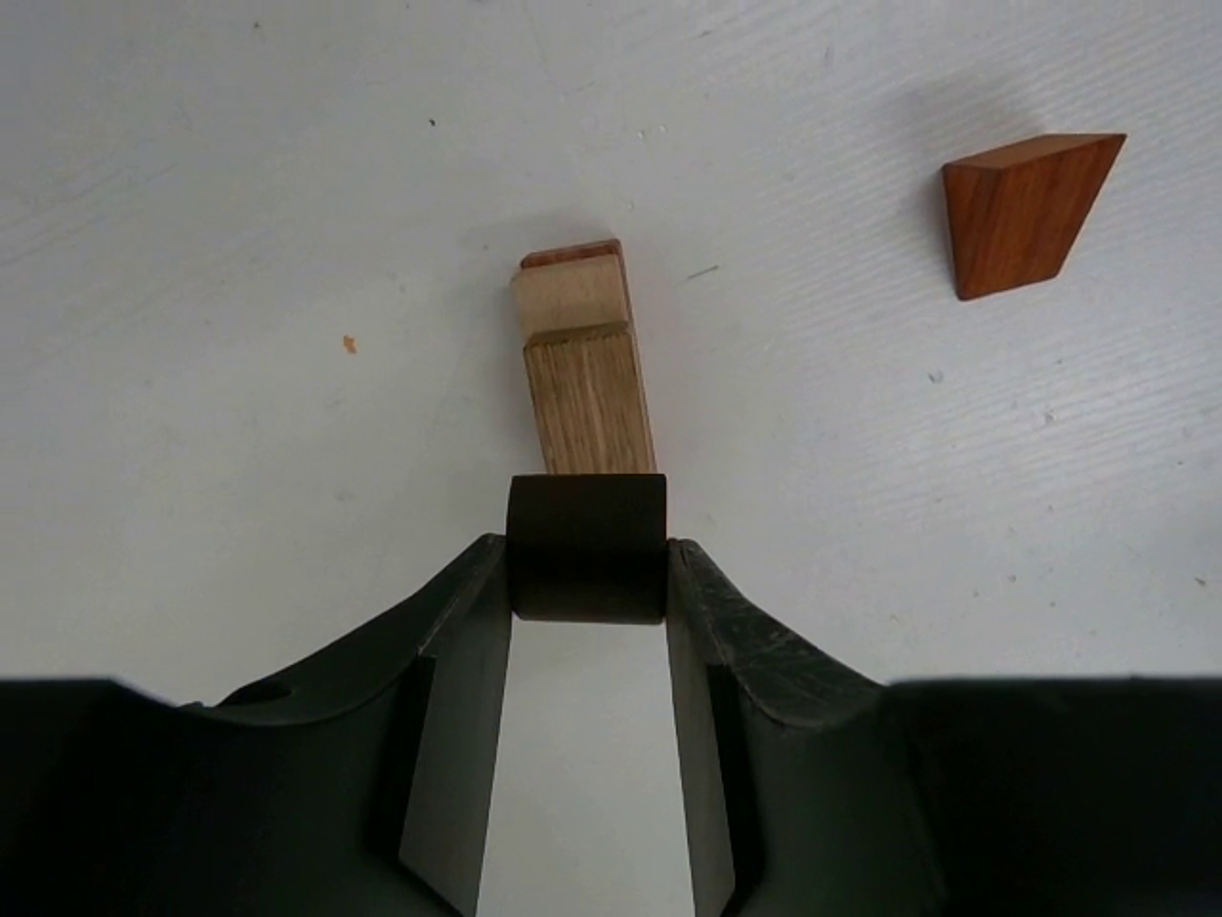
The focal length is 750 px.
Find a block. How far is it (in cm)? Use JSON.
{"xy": [569, 291], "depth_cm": 20.7}
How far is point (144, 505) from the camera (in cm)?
27.9
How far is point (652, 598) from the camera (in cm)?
13.9
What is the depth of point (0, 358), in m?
0.26
